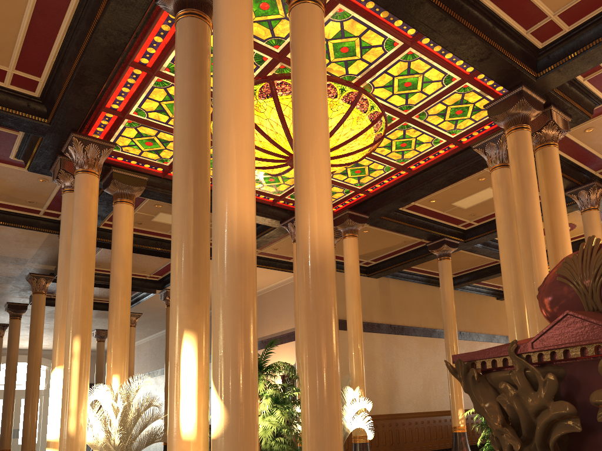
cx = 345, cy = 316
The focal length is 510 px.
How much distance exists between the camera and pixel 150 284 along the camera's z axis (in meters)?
17.1

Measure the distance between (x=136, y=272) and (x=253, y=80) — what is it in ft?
42.9

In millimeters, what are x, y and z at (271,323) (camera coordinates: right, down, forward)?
(-2557, 273, 18873)

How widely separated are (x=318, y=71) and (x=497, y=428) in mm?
4783

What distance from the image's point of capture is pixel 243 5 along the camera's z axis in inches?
174

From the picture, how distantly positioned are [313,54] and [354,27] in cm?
203

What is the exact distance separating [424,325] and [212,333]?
15.3 meters

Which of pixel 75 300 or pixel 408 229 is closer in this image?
pixel 75 300

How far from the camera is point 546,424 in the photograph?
0.77 m

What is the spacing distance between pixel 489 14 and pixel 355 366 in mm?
6895

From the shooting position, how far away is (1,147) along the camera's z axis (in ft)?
28.7

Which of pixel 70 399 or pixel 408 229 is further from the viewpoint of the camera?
pixel 408 229

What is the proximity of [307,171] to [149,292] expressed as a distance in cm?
1439

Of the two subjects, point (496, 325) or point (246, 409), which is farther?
point (496, 325)

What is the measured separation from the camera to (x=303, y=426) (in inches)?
169

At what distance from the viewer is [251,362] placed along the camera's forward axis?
3.85 meters

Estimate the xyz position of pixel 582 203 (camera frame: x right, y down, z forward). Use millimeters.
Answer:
(5151, -2433, 10995)

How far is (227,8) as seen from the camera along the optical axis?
4358 millimetres

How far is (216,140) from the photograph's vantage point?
4.17 m

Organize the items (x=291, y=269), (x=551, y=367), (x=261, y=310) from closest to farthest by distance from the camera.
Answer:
(x=551, y=367) < (x=291, y=269) < (x=261, y=310)

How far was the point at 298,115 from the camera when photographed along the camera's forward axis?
189 inches

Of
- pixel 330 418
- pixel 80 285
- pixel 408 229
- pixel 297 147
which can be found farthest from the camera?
pixel 408 229

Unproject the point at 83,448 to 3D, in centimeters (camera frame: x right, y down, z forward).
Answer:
(-368, 190, 734)
